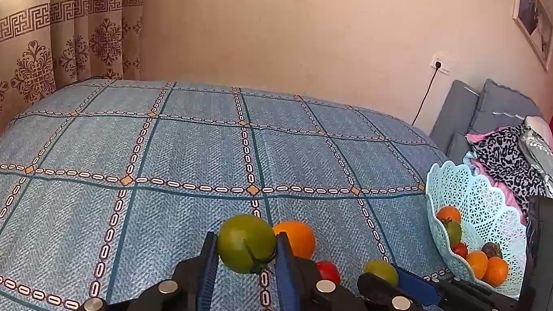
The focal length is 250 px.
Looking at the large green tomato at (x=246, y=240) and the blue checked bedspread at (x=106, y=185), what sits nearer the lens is the large green tomato.
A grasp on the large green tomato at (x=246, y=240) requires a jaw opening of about three centimetres.
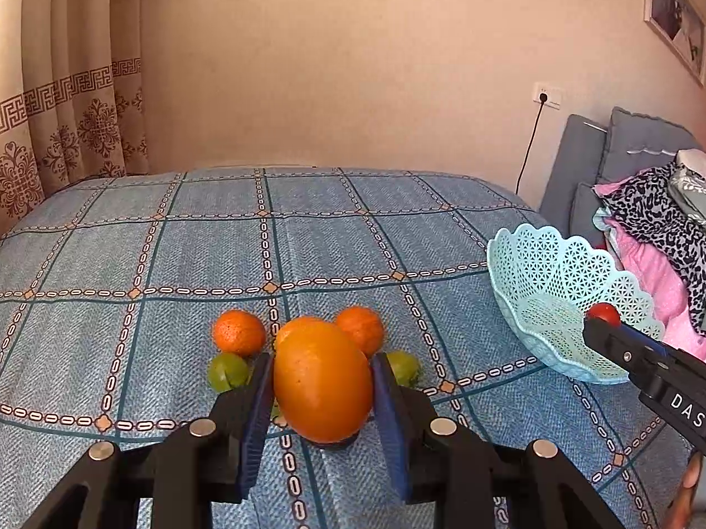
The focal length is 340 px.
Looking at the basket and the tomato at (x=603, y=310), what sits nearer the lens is the tomato.
